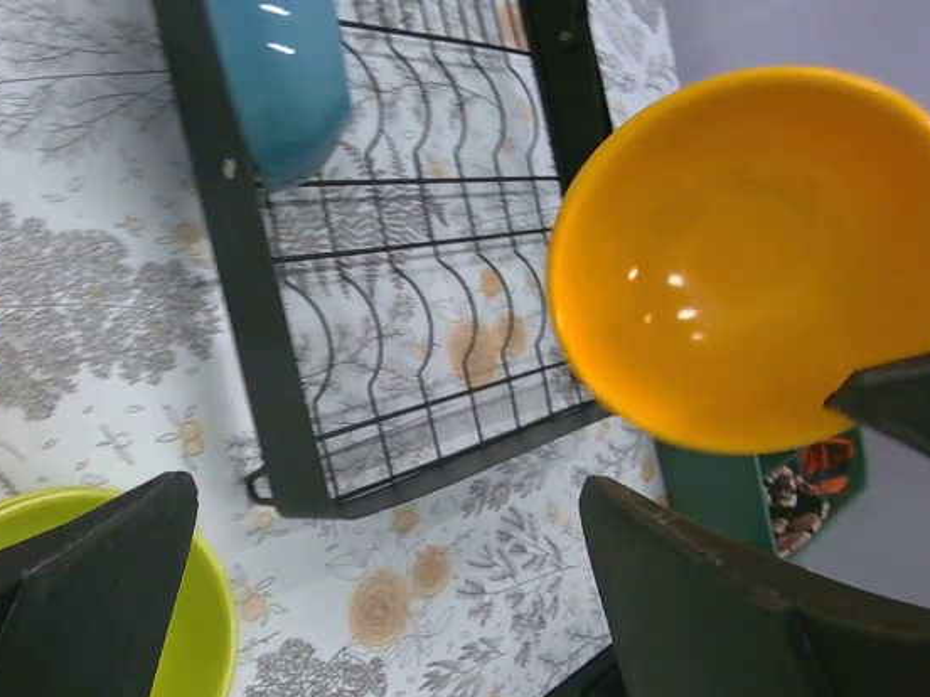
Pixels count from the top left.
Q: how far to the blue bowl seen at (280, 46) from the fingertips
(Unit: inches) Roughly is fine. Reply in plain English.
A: About 7 in.
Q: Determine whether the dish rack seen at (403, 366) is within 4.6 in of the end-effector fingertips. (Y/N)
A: N
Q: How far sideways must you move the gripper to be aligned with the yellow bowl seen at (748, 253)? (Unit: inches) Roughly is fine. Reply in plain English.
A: 5 in right, roughly.
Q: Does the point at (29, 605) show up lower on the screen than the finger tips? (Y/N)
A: Y.
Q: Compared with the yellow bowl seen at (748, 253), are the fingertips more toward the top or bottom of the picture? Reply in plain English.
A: The fingertips are closer to the bottom edge than the yellow bowl seen at (748, 253).
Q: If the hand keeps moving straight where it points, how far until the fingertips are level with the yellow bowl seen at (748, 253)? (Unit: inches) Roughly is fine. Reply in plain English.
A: 4 in along the approach axis.
